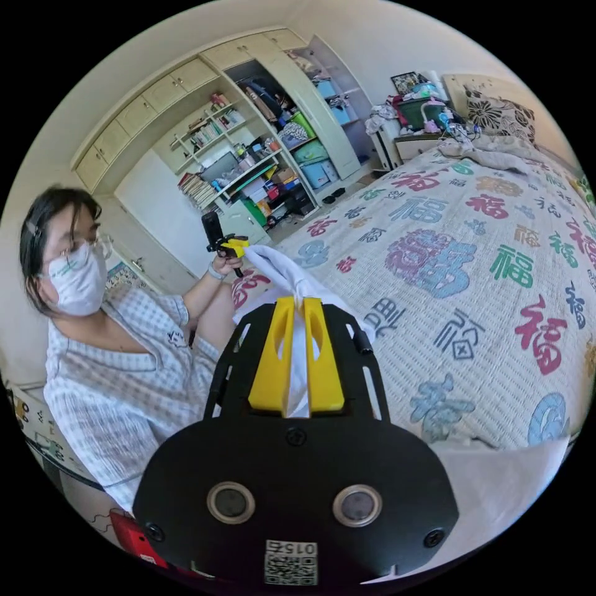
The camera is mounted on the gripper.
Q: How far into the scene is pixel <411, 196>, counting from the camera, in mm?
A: 415 mm
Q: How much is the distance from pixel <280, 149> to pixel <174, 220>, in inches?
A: 66.3 in
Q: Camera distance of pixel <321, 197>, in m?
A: 1.951 m
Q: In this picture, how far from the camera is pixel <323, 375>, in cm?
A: 6.8 cm
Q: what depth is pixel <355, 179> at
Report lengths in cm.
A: 191.6 cm
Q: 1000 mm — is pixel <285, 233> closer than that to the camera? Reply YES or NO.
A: NO
